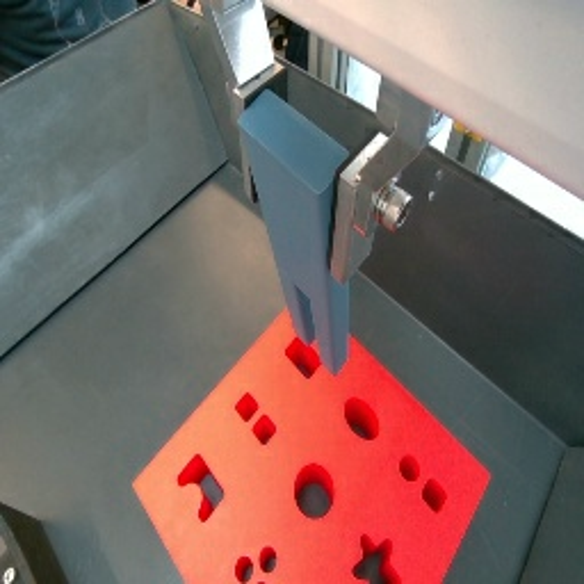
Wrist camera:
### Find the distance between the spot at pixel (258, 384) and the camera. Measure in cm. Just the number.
35.6

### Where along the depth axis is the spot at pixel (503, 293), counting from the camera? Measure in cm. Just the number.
34.1

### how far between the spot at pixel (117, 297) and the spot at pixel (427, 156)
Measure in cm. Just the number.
39.7

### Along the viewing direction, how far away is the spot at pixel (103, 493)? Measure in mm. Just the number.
363

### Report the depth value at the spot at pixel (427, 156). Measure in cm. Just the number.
33.6

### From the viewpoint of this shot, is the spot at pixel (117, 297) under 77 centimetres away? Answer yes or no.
Yes

